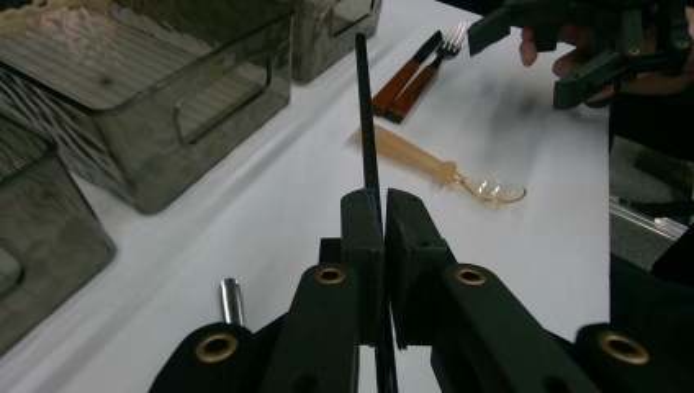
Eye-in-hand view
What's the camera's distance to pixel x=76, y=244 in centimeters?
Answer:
Approx. 16.3 cm
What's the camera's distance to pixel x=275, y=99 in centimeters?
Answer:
Approx. 27.4 cm
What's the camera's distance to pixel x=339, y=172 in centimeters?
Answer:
Approx. 25.7 cm
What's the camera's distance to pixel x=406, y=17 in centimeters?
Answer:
Approx. 43.7 cm
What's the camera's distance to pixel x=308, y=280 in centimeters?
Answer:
Approx. 6.9 cm
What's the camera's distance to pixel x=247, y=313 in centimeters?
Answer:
Approx. 18.4 cm
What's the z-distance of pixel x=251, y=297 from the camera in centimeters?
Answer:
Approx. 19.0 cm
